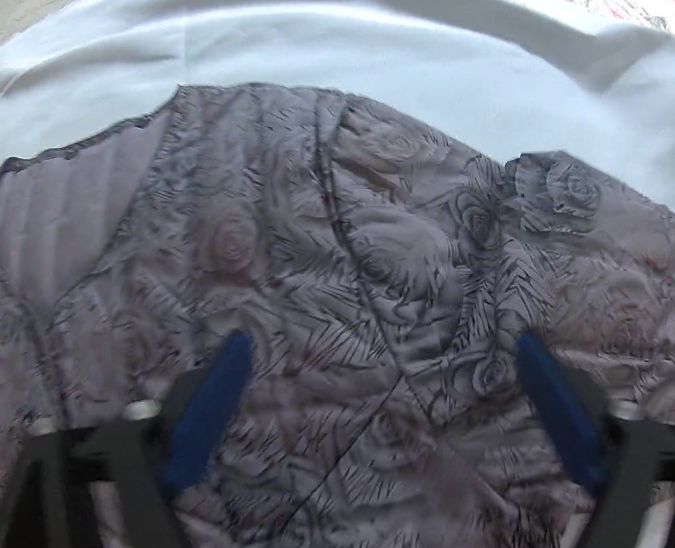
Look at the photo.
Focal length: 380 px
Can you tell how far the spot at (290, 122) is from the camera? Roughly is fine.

The z-distance from the camera to the spot at (290, 122) is 20 cm.

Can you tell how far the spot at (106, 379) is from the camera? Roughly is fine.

The z-distance from the camera to the spot at (106, 379) is 17 cm.

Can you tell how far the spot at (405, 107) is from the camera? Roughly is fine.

The z-distance from the camera to the spot at (405, 107) is 20 cm.

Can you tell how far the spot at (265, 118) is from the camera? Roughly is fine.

The z-distance from the camera to the spot at (265, 118) is 21 cm.

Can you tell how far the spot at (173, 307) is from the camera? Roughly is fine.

The z-distance from the camera to the spot at (173, 307) is 18 cm.

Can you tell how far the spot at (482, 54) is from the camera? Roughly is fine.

The z-distance from the camera to the spot at (482, 54) is 21 cm.

